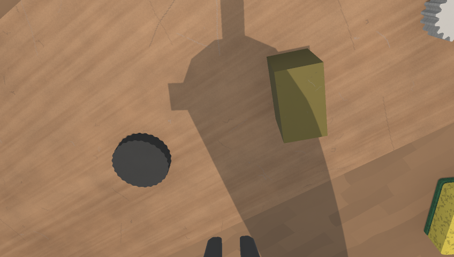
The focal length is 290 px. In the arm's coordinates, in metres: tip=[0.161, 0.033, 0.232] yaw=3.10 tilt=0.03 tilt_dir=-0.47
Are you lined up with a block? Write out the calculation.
Block: at (298, 95)
Going straight down, the gripper lands at: (229, 102)
Offset right in the image ≈ 0.047 m
Offset up in the image ≈ 0.021 m
Image right, in the arm's axes = (cos(yaw), sin(yaw)) = (cos(3.10), sin(3.10)) = (-0.999, 0.042)
Image up, in the arm's axes = (-sin(yaw), cos(yaw)) = (-0.042, -0.999)
Move = offset right × image right + offset up × image up = 0.047 × (-0.999, 0.042) + 0.021 × (-0.042, -0.999) = (-0.048, -0.019) m
Goal = tip + move = (0.161, 0.033) + (-0.048, -0.019) = (0.113, 0.014) m
Length of the move = √((-0.048)² + (-0.019)²) = 0.052 m
Lined up (within 0.02 m)? 0.052 ≥ 0.02, so no
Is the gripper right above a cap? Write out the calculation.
Cap: at (142, 160)
Going straight down, the gripper lands at: (229, 102)
Offset right in the image ≈ -0.077 m
Offset up in the image ≈ -0.046 m
Image right, in the arm's axes = (cos(yaw), sin(yaw)) = (cos(3.10), sin(3.10)) = (-0.999, 0.042)
Image up, in the arm's axes = (-sin(yaw), cos(yaw)) = (-0.042, -0.999)
Move = offset right × image right + offset up × image up = -0.077 × (-0.999, 0.042) + (-0.046) × (-0.042, -0.999) = (0.079, 0.043) m
Goal = tip + move = (0.161, 0.033) + (0.079, 0.043) = (0.240, 0.076) m
Length of the move = √(0.079² + 0.043²) = 0.090 m
Lined up (within 0.02 m)? 0.090 ≥ 0.02, so no
